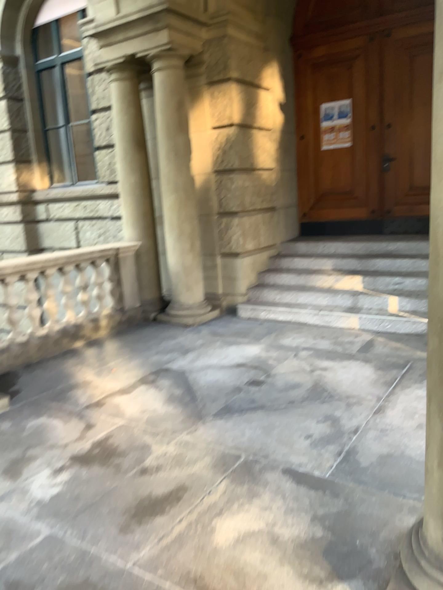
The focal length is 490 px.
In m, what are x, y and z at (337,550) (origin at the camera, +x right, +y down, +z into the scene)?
(0.49, 1.10, 2.06)

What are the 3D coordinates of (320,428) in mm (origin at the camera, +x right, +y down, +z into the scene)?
(630, 883, 3105)

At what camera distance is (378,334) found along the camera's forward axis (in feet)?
16.1

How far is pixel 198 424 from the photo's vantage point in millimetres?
3283

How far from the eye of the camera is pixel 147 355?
189 inches

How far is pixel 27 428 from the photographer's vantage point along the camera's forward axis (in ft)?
11.1

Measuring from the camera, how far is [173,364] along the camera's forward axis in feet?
14.7

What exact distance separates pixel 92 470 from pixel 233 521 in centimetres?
94

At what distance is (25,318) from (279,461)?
129 inches

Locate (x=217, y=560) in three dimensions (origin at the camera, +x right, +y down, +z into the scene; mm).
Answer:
(-15, 1133, 2057)

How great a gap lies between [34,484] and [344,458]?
172 cm

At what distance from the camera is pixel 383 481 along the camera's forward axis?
250cm

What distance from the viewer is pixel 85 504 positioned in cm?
250

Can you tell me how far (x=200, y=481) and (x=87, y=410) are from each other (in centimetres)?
132

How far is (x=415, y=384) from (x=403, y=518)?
1595mm

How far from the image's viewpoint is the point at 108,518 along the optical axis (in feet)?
7.79

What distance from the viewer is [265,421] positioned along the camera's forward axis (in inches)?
128
